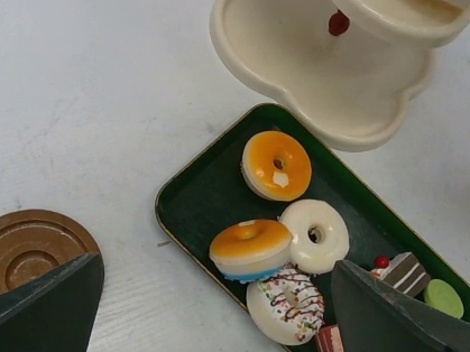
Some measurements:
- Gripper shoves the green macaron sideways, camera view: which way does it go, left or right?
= right
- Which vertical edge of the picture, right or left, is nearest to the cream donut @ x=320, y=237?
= right
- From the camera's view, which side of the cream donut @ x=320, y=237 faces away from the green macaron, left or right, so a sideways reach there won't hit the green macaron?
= left
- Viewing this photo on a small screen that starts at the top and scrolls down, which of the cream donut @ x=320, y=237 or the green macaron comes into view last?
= the green macaron
